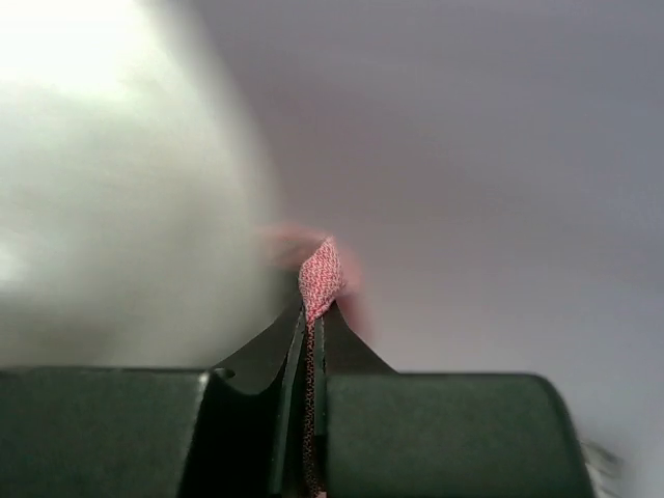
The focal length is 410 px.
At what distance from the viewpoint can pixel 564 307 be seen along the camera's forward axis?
1.714 ft

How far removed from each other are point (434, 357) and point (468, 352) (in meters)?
0.05

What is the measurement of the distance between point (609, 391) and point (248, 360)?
0.67 metres

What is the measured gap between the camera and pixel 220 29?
1.387 ft

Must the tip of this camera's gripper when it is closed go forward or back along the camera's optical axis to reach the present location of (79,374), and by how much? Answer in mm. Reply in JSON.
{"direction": "back", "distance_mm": 114}

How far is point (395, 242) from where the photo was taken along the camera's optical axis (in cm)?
52.6

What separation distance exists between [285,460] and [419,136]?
42.2 cm

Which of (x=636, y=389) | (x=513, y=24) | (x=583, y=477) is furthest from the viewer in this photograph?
(x=636, y=389)

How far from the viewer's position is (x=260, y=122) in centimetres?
47.4

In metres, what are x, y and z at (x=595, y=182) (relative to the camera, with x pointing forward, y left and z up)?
(0.419, -0.274, 0.076)

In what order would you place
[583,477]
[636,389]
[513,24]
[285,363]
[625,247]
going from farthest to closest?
[636,389] → [625,247] → [513,24] → [285,363] → [583,477]

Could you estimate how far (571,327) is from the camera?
0.54m

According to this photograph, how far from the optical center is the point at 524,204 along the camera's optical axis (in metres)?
0.45

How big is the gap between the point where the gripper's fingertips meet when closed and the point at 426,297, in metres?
0.44

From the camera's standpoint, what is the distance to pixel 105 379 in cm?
3.5

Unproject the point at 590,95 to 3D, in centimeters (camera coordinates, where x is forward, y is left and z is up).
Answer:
(37.7, -24.3, 15.0)

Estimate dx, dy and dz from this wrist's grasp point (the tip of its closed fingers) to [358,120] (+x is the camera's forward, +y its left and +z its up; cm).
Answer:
(29.8, -3.5, 16.5)

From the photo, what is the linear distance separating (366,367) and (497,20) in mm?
391

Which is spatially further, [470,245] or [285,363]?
[470,245]

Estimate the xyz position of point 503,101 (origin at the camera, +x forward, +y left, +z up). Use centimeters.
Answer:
(39.8, -16.9, 15.2)

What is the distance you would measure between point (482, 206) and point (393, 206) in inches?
4.06

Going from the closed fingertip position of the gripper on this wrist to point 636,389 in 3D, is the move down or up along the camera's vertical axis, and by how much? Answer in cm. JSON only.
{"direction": "down", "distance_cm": 17.3}

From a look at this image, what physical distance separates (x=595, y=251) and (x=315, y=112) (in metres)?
0.36

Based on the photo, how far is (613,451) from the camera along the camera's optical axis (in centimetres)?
58.5

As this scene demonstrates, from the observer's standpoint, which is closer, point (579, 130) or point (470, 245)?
point (579, 130)

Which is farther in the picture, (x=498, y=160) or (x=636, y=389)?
(x=636, y=389)

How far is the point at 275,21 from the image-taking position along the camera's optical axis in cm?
40.8
